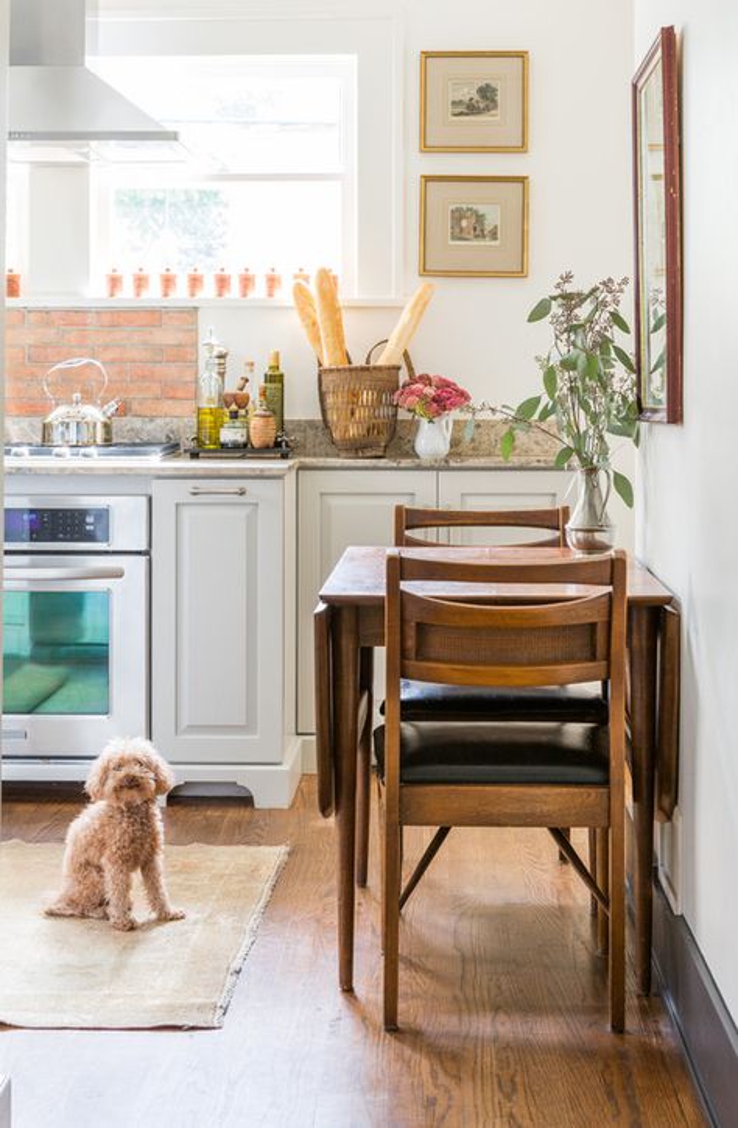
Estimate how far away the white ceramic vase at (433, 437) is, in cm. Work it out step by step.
Opposite edges: (436, 418), (435, 461)
True span ~ 13.9 cm
Apparent span = sqrt((436 - 435)**2 + (461 - 418)**2) = 43 px
Focal length ~ 1400 px
Distance from the camera = focal length * true span / apparent span = 1400 * 13.9 / 43 = 452.6 cm
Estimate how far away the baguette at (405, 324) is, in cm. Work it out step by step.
Opposite edges: (428, 282), (388, 365)
True span ~ 30.3 cm
Apparent span = sqrt((428 - 388)**2 + (365 - 282)**2) = 92 px
Distance from the camera = focal length * true span / apparent span = 1400 * 30.3 / 92 = 461.1 cm
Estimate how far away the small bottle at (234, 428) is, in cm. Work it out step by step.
Opposite edges: (234, 406), (234, 449)
True span ~ 13.9 cm
Apparent span = 449 - 406 = 43 px
Distance from the camera = focal length * true span / apparent span = 1400 * 13.9 / 43 = 452.6 cm
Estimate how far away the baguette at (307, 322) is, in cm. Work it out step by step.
Opposite edges: (298, 280), (320, 365)
True span ~ 29.0 cm
Apparent span = sqrt((320 - 298)**2 + (365 - 280)**2) = 88 px
Distance from the camera = focal length * true span / apparent span = 1400 * 29.0 / 88 = 461.4 cm
